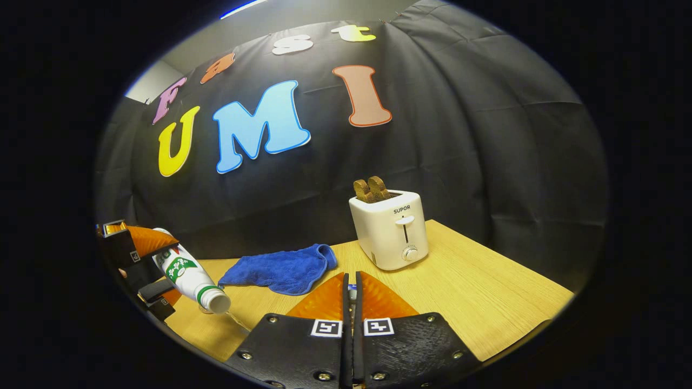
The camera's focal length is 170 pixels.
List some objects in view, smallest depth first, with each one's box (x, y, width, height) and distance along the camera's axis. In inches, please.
- white toaster: [349, 190, 80, 80]; 12.4 in
- blue towel: [218, 244, 119, 52]; 14.8 in
- blue letter M: [212, 81, 99, 92]; 19.1 in

